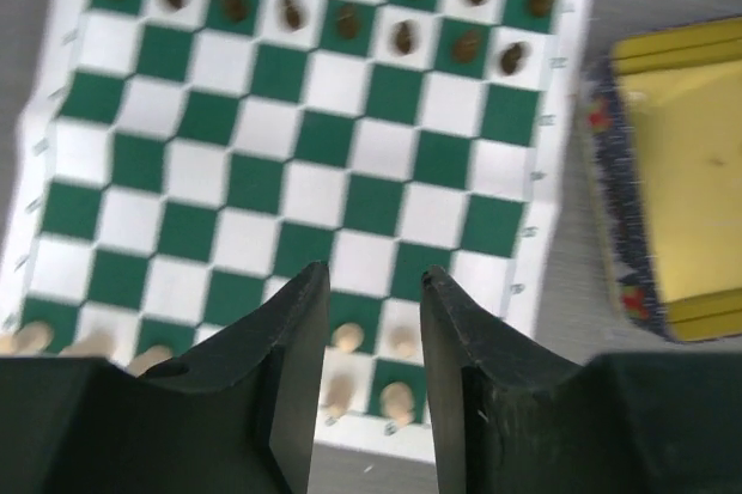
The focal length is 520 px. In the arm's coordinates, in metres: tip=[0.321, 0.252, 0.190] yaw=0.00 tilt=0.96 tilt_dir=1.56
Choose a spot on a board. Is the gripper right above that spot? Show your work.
Board: pixel (244, 147)
Where the gripper would land: (375, 265)
Offset right in the image ≈ -0.081 m
Offset up in the image ≈ 0.074 m
Image right, in the arm's axes = (cos(yaw), sin(yaw)) = (cos(0.00), sin(0.00)) = (1.000, 0.000)
Image up, in the arm's axes = (-sin(yaw), cos(yaw)) = (0.000, 1.000)
Move = offset right × image right + offset up × image up = -0.081 × (1.000, 0.000) + 0.074 × (0.000, 1.000) = (-0.081, 0.074) m
Goal = tip + move = (0.321, 0.252) + (-0.081, 0.074) = (0.240, 0.326) m
Length of the move = √((-0.081)² + 0.074²) = 0.110 m
Lined up (within 0.02 m)? 0.110 ≥ 0.02, so no
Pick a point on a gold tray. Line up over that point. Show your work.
Gold tray: pixel (706, 185)
Where the gripper would land: (375, 265)
Offset right in the image ≈ 0.211 m
Offset up in the image ≈ 0.049 m
Image right, in the arm's axes = (cos(yaw), sin(yaw)) = (cos(0.00), sin(0.00)) = (1.000, 0.000)
Image up, in the arm's axes = (-sin(yaw), cos(yaw)) = (0.000, 1.000)
Move = offset right × image right + offset up × image up = 0.211 × (1.000, 0.000) + 0.049 × (0.000, 1.000) = (0.211, 0.049) m
Goal = tip + move = (0.321, 0.252) + (0.211, 0.049) = (0.532, 0.301) m
Length of the move = √(0.211² + 0.049²) = 0.217 m
Lined up before the move (within 0.02 m)? 0.217 ≥ 0.02, so no
